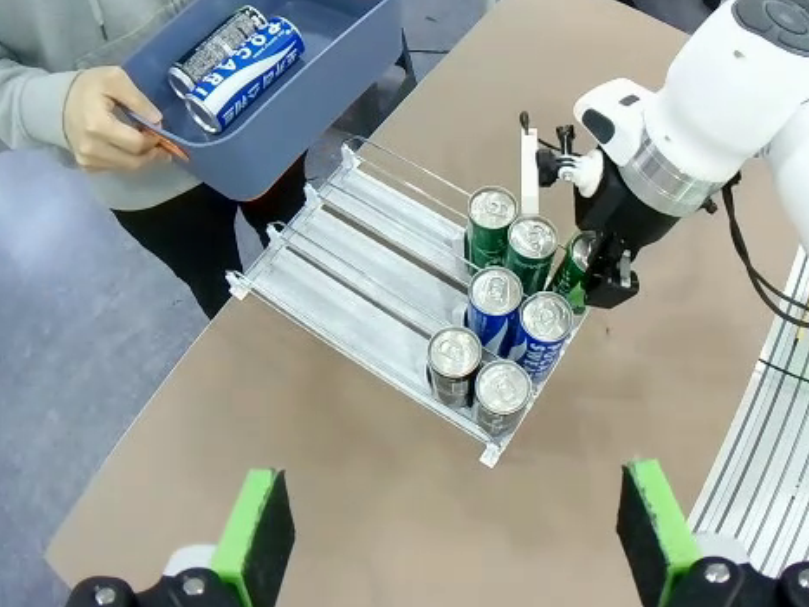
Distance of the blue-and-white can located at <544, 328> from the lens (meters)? 0.574 m
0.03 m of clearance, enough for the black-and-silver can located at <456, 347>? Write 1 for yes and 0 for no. 0
